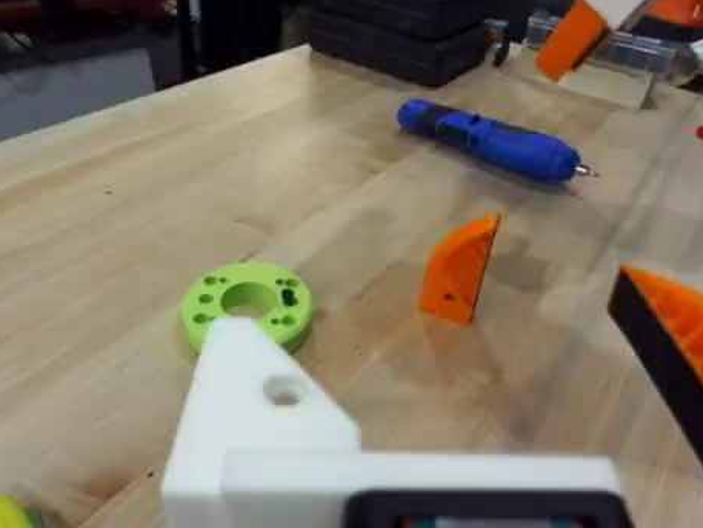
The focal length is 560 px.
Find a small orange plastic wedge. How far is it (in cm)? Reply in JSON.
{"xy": [459, 259], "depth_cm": 38.4}
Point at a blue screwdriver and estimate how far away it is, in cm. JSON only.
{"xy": [531, 153], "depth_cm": 57.2}
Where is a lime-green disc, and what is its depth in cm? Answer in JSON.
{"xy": [254, 290], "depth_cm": 40.4}
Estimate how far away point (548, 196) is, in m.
0.571
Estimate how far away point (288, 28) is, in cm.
212.2
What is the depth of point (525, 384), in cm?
37.4
